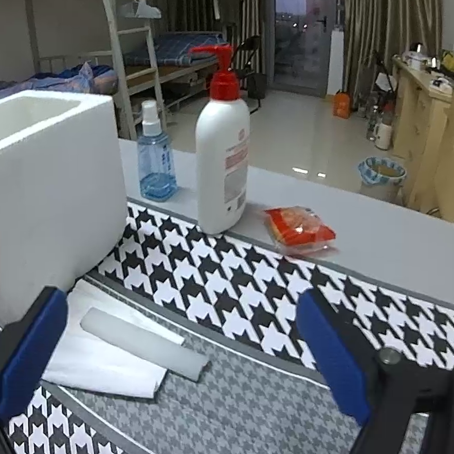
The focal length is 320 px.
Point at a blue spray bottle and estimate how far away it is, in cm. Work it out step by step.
Pixel: (156, 158)
Opposite edges: (137, 153), (171, 149)
Apparent size = √((171 - 137)² + (153 - 149)²) = 34 px
Actual size ≈ 4.2 cm
Depth = focal length · actual size / apparent size = 320 · 4.2 / 34 = 39.5 cm
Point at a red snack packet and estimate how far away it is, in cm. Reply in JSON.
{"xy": [299, 230], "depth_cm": 31.5}
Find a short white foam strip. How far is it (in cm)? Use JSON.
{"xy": [145, 343], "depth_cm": 23.3}
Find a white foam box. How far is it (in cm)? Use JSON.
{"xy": [26, 188], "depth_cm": 21.8}
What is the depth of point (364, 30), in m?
2.588
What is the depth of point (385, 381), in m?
0.060
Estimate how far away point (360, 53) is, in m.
2.746
